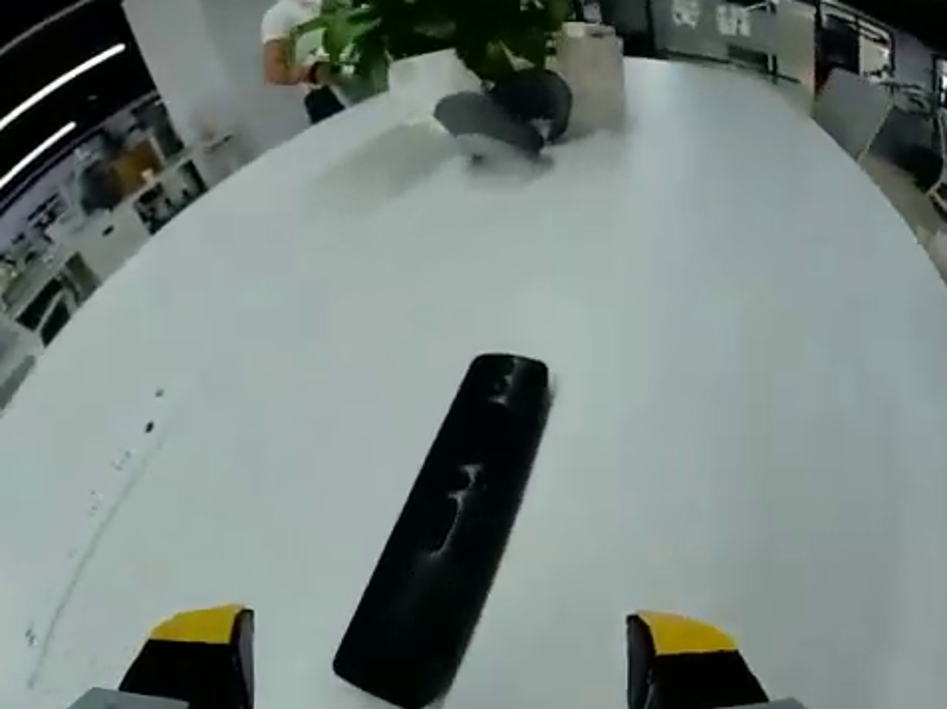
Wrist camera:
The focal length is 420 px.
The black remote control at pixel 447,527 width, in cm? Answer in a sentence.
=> The width across the black remote control at pixel 447,527 works out to 4.2 centimetres.
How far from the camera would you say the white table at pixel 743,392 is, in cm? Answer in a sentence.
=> The z-distance from the camera to the white table at pixel 743,392 is 16.6 centimetres.
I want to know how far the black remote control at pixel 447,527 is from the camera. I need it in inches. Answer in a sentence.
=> The z-distance from the camera to the black remote control at pixel 447,527 is 6.0 inches.
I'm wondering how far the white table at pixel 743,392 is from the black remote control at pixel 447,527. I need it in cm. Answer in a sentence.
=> The black remote control at pixel 447,527 and the white table at pixel 743,392 are 15.2 centimetres apart.
